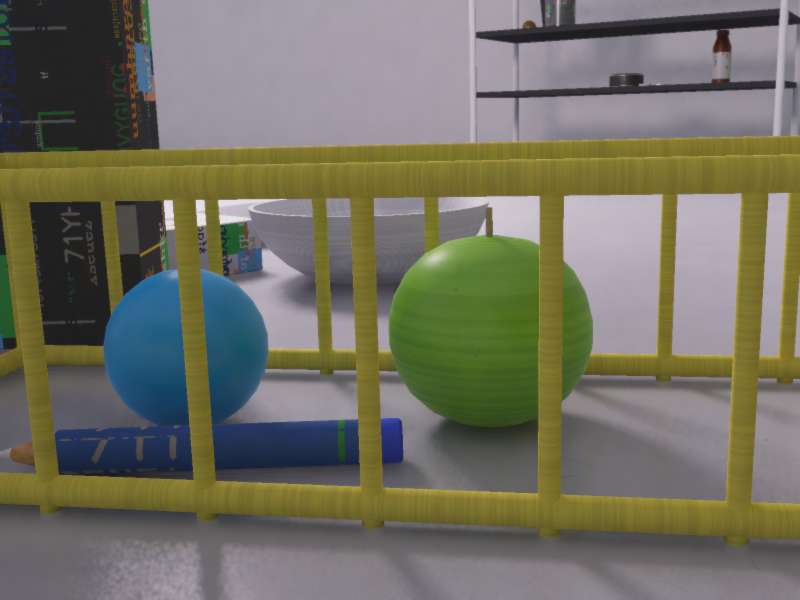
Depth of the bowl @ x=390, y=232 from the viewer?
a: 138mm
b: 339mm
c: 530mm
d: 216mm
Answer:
c
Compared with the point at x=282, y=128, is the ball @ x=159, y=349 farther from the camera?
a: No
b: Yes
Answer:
a
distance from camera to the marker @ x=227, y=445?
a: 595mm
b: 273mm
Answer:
b
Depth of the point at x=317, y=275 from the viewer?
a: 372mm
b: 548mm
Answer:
a
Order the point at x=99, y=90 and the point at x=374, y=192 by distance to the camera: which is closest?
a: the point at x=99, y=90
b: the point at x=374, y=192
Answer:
b
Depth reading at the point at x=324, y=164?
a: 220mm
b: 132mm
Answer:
a
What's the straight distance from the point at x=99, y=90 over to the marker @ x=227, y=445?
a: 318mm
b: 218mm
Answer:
b
